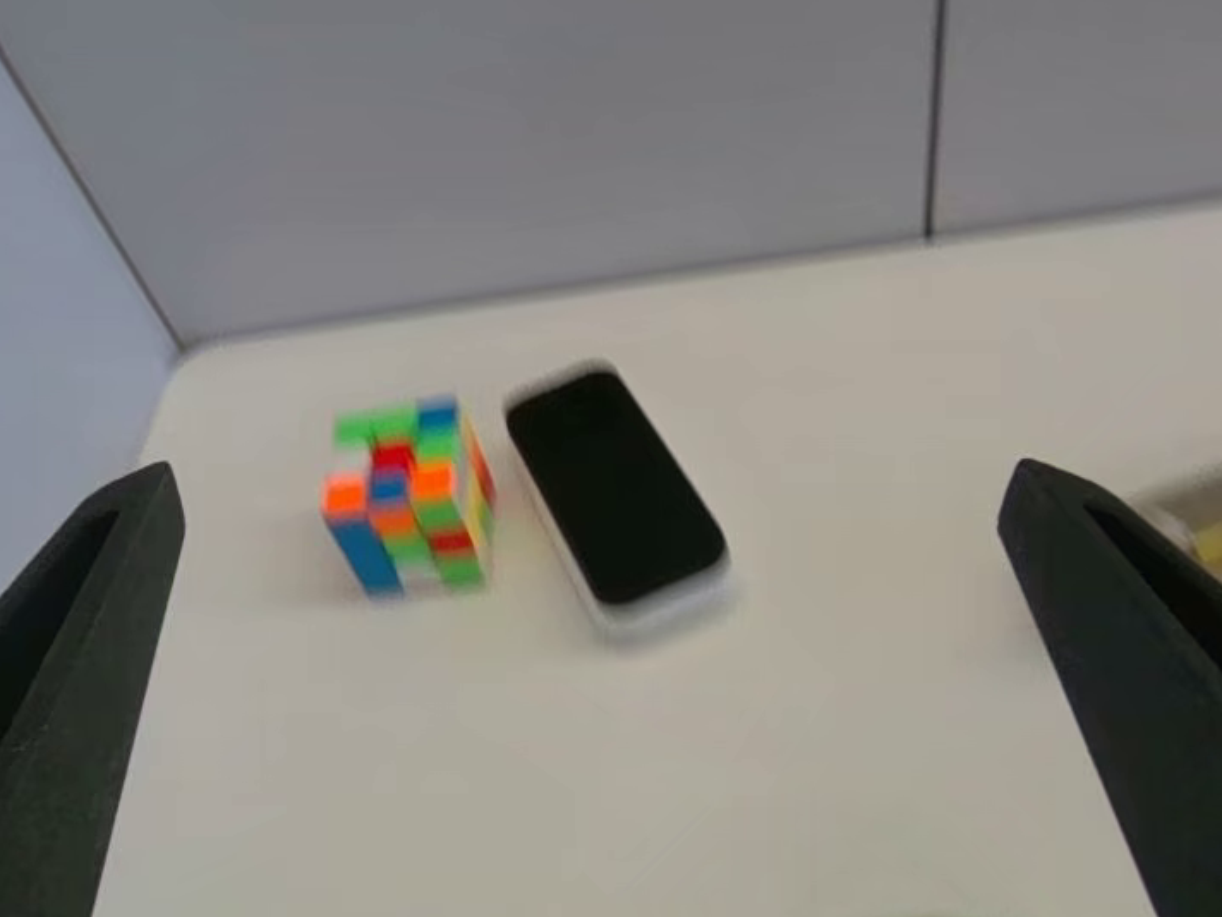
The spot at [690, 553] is 1 inch above the work surface.
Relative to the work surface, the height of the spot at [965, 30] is 4 inches.
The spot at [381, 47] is 6 inches above the work surface.
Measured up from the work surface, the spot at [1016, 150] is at 2 inches.
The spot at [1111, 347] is 0 inches above the work surface.
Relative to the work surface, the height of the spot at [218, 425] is 0 inches.
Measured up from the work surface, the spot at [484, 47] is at 6 inches.
